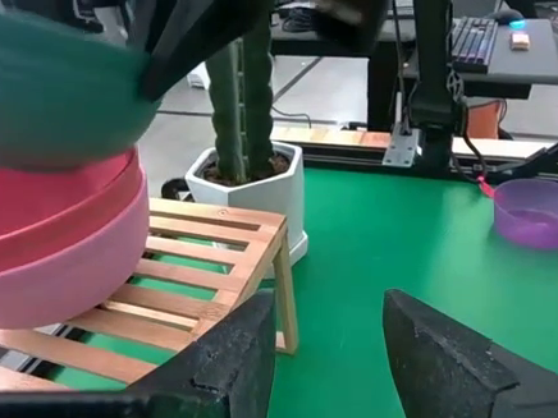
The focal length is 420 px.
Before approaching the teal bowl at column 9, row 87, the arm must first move 12.6 cm left and 5.5 cm up.
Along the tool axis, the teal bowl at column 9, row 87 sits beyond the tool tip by 8.1 cm.
